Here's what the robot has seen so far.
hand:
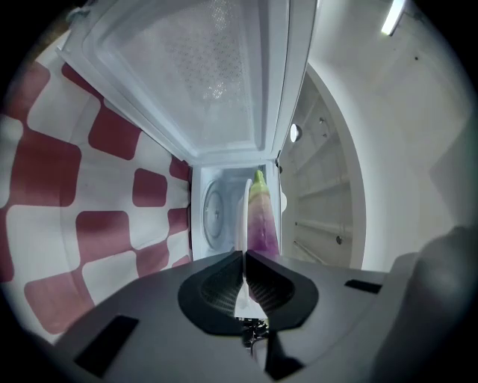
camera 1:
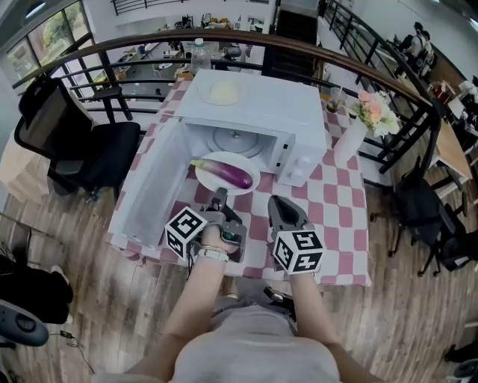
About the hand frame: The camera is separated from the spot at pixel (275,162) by 27.4 cm.
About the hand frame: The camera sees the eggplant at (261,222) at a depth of 13.2 cm.
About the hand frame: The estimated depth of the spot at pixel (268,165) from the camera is 27.7 cm.
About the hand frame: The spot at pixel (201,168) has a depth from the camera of 30.1 cm.
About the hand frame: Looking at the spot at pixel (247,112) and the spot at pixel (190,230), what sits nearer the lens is the spot at pixel (247,112).
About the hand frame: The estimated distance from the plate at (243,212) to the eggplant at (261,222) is 2.7 cm.
